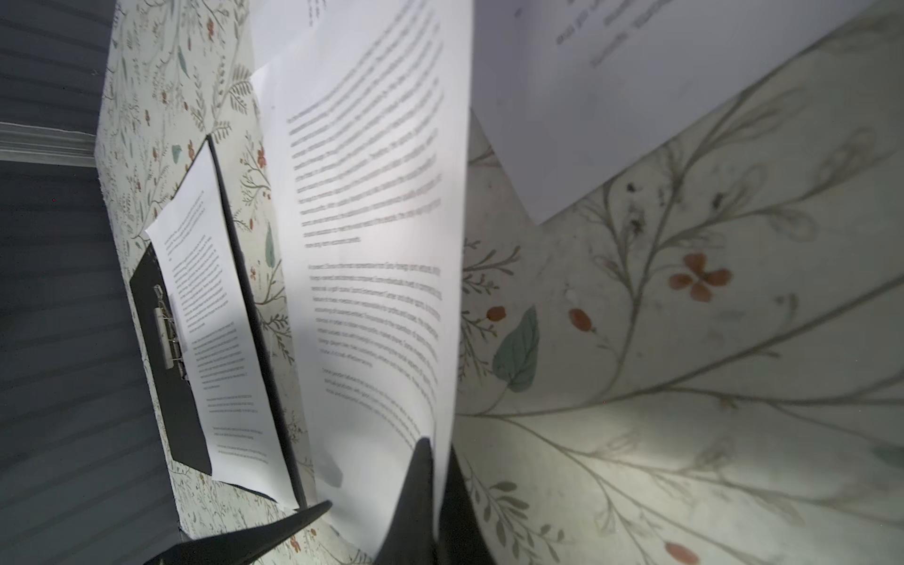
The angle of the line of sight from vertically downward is 36°.
